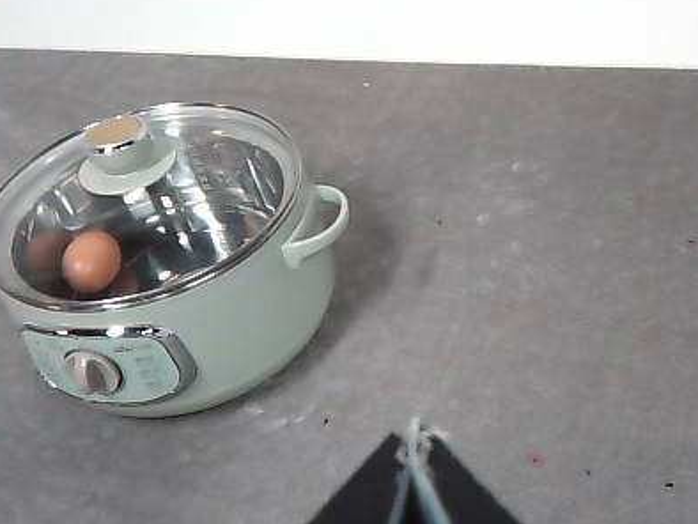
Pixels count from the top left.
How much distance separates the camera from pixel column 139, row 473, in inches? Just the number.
23.3
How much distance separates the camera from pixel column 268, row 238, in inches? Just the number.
21.8
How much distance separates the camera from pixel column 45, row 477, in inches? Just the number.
23.8
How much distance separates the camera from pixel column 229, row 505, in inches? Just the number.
22.0
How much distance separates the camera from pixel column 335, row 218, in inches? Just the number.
24.1
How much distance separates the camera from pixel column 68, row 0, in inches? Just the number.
41.8
